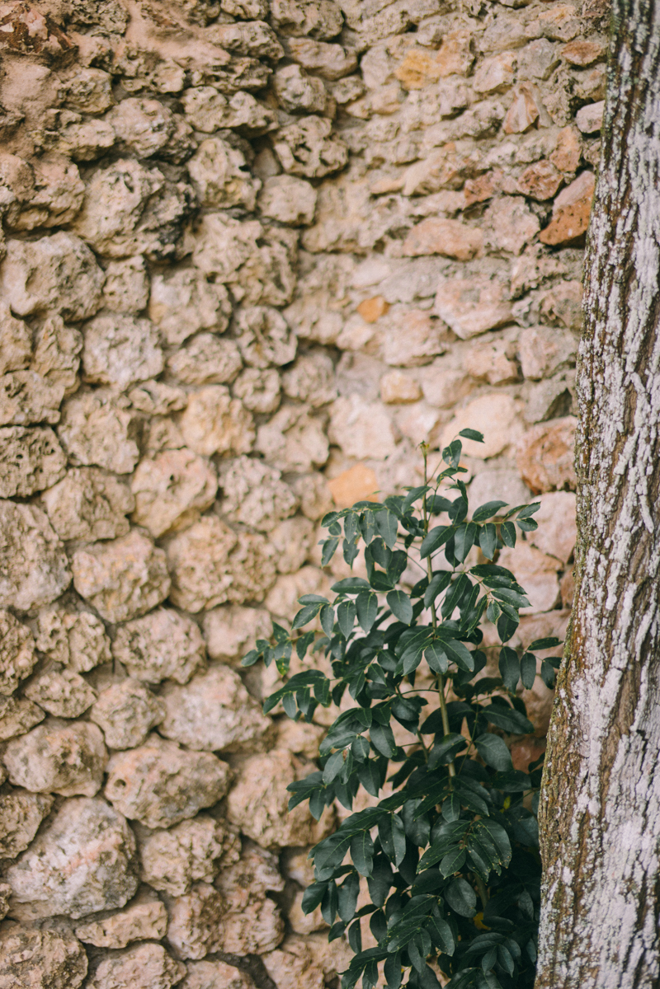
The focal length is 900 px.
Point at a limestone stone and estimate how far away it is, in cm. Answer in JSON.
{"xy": [77, 862], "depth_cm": 152.9}
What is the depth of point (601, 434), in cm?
121.2
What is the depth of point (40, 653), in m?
1.551
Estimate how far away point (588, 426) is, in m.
1.228
